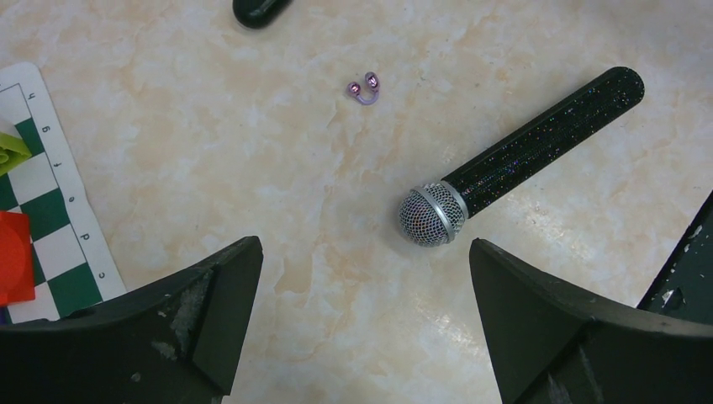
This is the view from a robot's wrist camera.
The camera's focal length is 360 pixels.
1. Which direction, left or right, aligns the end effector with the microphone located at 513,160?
Right.
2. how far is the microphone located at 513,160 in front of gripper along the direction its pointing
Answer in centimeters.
Approx. 13 cm.
